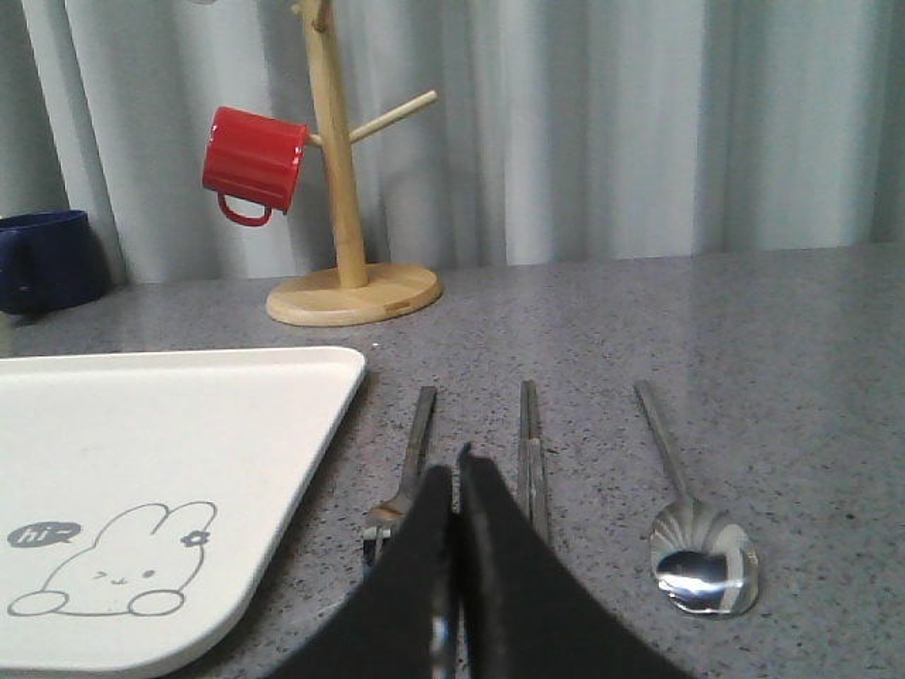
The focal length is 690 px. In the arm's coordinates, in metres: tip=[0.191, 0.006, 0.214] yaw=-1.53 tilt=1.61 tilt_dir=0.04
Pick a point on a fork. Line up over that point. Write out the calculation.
Fork: at (385, 517)
Where the gripper would land: below the image
Error right in the image ≈ -0.037 m
Error up in the image ≈ 0.141 m
Image right, in the arm's axes = (cos(yaw), sin(yaw)) = (cos(-1.53), sin(-1.53)) = (0.041, -0.999)
Image up, in the arm's axes = (-sin(yaw), cos(yaw)) = (0.999, 0.041)
Move = error right × image right + error up × image up = -0.037 × (0.041, -0.999) + 0.141 × (0.999, 0.041) = (0.139, 0.043) m
New position = tip + move = (0.191, 0.006) + (0.139, 0.043) = (0.330, 0.049) m
Length of the move = √(0.139² + 0.043²) = 0.145 m
Lined up already (within 0.02 m)? 0.145 ≥ 0.02, so no
